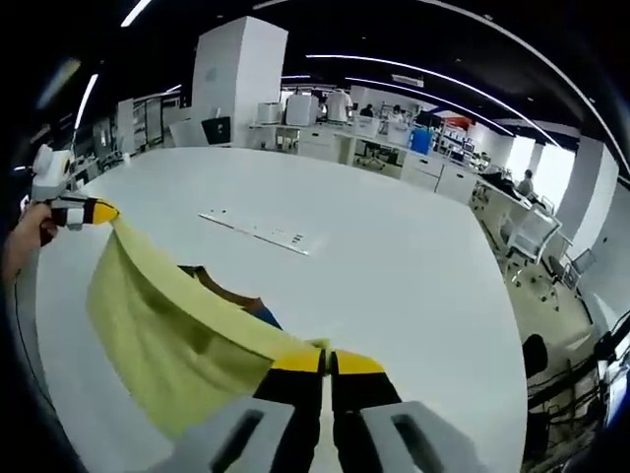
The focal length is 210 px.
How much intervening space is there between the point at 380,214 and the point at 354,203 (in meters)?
0.077

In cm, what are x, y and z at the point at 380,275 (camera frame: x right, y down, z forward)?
(9.3, 3.8, 33.5)

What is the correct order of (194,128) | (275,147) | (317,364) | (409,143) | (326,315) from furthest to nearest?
(275,147) → (409,143) → (194,128) → (326,315) → (317,364)

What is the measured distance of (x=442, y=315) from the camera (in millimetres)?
277

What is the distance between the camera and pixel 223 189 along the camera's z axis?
524 mm

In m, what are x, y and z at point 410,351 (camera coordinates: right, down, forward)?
(0.111, 0.127, 0.229)

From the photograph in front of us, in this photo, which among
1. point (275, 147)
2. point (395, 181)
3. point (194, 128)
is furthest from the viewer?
point (275, 147)

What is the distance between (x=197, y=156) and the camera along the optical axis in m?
0.843

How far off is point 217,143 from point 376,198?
7.669 ft

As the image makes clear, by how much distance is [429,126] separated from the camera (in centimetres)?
412.0

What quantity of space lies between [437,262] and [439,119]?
5653 mm

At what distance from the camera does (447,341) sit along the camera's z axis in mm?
241

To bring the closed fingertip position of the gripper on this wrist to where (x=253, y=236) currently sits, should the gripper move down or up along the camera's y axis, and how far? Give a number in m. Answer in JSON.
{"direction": "up", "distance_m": 0.086}

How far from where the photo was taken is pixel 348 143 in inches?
93.95

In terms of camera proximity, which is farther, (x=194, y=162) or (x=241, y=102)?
(x=241, y=102)

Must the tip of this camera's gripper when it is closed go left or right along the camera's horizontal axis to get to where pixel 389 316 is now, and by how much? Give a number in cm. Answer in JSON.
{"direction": "right", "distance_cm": 7.9}

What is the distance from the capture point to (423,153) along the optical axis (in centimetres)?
176.6

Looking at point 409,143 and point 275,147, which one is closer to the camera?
point 409,143

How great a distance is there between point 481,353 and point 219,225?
1.755ft

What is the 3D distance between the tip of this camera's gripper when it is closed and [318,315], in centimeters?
13.6

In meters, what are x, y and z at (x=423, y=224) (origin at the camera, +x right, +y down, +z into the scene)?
(0.265, -0.076, 0.506)

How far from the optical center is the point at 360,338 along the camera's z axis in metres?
0.240

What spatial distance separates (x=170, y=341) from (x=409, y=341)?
0.300 meters

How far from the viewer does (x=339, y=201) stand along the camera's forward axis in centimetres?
53.4

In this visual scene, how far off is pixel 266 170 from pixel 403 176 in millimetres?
1623

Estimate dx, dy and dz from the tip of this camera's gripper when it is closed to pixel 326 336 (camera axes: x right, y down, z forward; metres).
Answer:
(-0.009, 0.047, 0.110)

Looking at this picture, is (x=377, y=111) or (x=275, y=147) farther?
(x=377, y=111)
